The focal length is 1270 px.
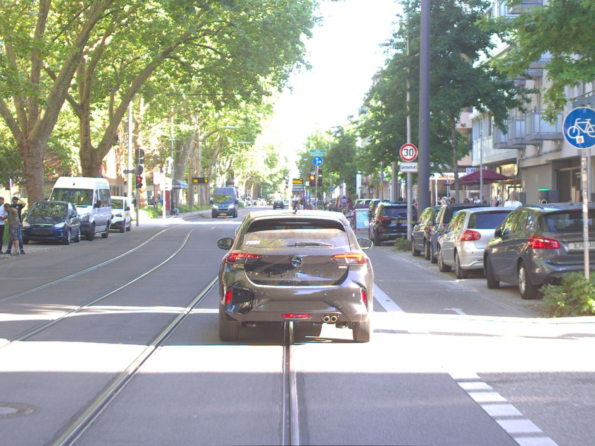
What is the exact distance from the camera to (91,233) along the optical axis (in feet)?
164

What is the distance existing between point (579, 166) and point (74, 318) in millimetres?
35947

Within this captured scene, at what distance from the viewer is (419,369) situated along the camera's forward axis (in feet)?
38.7

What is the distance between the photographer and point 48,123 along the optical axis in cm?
5595

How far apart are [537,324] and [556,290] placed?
1.88 meters

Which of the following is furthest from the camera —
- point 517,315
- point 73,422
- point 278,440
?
point 517,315

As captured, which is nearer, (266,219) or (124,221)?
(266,219)

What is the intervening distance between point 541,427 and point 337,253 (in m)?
4.75

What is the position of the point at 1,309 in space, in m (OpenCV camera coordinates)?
(-4.26, 1.24, 18.40)

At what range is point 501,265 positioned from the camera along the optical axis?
77.2 ft

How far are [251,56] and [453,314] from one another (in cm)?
5310

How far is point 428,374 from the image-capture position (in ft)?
37.8

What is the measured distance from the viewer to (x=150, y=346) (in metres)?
13.7

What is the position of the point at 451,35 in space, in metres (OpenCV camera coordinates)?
(4.93, -5.97, 40.66)

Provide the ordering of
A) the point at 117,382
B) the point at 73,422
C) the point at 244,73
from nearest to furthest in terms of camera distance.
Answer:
the point at 73,422 < the point at 117,382 < the point at 244,73

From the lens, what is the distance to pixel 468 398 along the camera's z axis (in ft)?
32.9

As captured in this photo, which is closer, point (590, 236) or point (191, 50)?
point (590, 236)

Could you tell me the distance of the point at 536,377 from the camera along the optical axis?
37.4 feet

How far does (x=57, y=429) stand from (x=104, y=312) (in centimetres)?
910

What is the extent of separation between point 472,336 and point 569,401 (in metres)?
5.16

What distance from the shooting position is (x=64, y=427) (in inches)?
345

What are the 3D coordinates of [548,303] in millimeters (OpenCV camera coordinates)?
(3955, 1261, 20012)
